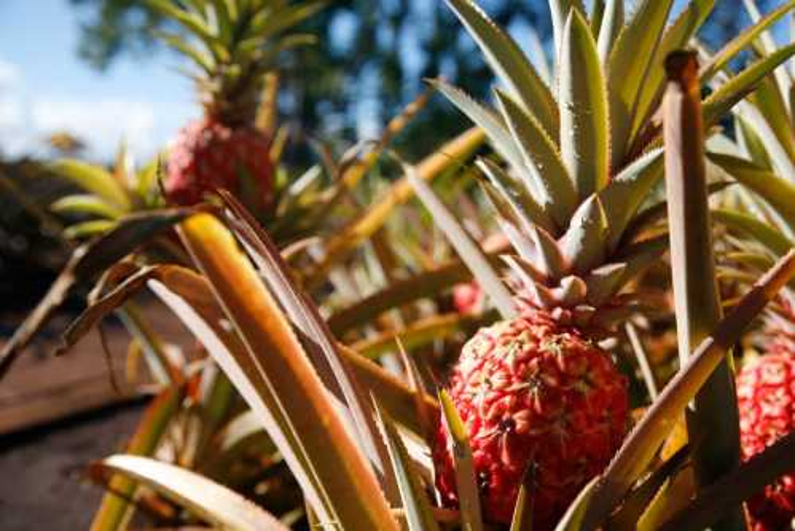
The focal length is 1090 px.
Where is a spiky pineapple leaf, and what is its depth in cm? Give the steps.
Location: (284, 383)
Edge pixels: (191, 217), (367, 527)
Size in pixels = sqrt((367 - 191)**2 + (527 - 217)**2) = 356 px
Actual size ~ 17.5 cm
Distance = focal length * actual size / size in pixels = 1090 * 17.5 / 356 = 53.6 cm
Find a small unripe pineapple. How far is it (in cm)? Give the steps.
Location: (534, 415)
Edge pixels: (504, 522), (558, 322)
Size in pixels = sqrt((558 - 504)**2 + (522 - 322)**2) = 207 px
Actual size ~ 10.8 cm
Distance = focal length * actual size / size in pixels = 1090 * 10.8 / 207 = 56.9 cm
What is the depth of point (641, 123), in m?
0.599
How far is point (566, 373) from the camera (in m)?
0.569
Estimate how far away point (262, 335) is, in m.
0.531
